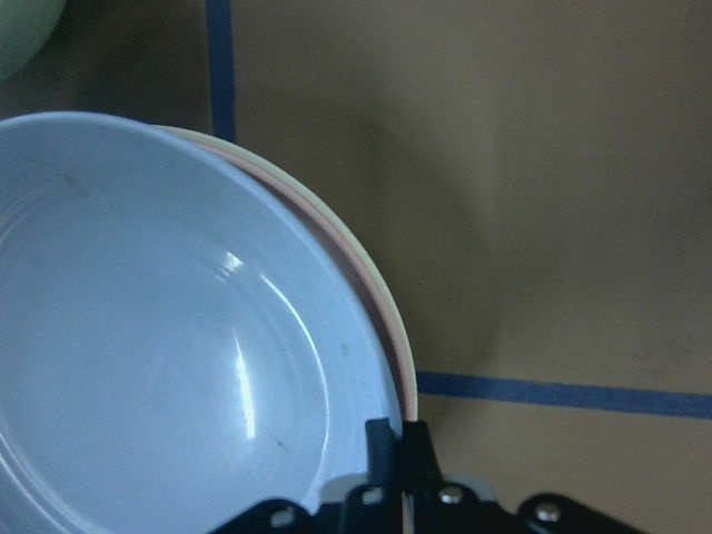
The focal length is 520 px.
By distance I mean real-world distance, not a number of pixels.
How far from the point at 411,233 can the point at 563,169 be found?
0.192 feet

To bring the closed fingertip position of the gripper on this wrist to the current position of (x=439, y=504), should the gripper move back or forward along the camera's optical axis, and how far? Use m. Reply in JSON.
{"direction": "back", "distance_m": 0.050}

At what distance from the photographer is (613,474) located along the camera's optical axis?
0.20 meters

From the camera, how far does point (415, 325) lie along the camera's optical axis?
0.21 meters

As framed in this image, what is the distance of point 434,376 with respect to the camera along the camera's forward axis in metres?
0.21

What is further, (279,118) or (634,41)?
(279,118)

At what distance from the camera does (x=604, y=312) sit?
7.53 inches

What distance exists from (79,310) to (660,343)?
21.9 centimetres

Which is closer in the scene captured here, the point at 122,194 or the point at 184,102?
the point at 122,194

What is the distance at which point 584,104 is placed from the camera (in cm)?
17.7

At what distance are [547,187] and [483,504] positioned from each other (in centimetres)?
11.6

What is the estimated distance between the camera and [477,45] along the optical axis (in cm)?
17.9

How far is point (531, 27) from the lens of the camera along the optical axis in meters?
0.17

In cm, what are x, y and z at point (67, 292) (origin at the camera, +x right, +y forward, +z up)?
(-11.1, 19.7, -1.0)

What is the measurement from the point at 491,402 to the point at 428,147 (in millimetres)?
104

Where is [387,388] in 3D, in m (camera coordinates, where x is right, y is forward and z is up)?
(0.009, 0.158, -0.037)

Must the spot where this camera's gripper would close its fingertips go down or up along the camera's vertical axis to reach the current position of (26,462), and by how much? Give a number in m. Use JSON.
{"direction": "down", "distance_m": 0.021}

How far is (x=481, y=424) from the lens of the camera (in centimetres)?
21.1

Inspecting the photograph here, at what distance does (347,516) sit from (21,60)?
0.18 metres

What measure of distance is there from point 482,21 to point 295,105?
73 millimetres

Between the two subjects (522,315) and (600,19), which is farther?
(522,315)

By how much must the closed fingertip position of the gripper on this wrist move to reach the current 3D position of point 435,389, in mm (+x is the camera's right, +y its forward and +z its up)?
(20, 51, 7)

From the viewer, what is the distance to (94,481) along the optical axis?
210 mm

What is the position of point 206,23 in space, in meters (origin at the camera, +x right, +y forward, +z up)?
(-0.058, 0.197, 0.093)

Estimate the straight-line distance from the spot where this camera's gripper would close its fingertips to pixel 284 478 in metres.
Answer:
0.06
